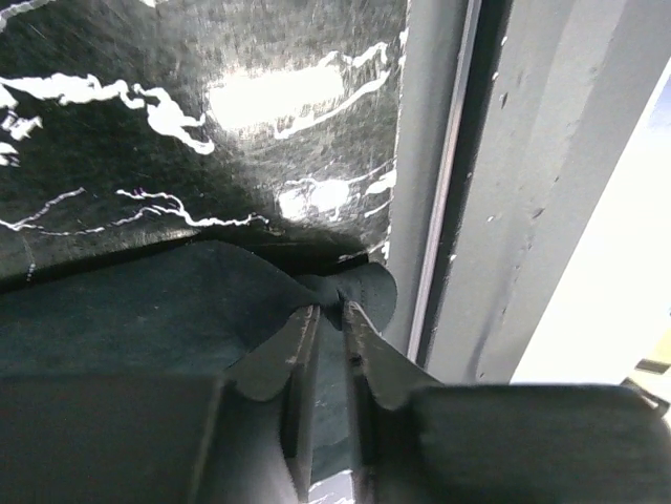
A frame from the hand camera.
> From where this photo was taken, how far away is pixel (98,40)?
94 millimeters
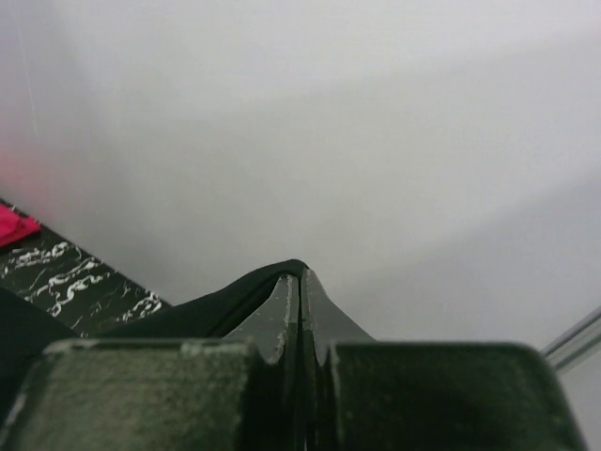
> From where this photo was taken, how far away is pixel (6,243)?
755 millimeters
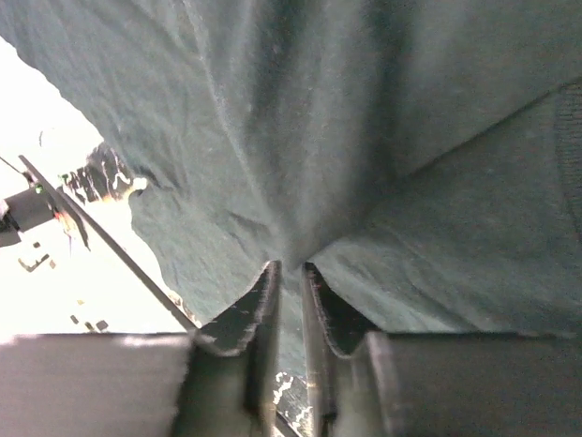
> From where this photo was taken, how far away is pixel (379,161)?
138 millimeters
